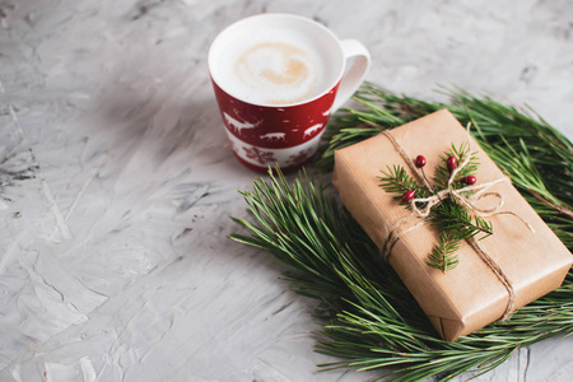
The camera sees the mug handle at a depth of 573 mm.
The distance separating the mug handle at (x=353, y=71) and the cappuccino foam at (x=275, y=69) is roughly 62 mm.
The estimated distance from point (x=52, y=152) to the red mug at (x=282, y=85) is 176 mm.
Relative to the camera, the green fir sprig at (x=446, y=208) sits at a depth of 500 mm.
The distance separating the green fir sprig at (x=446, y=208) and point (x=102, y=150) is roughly 250 mm.
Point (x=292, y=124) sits 528 mm from the camera.
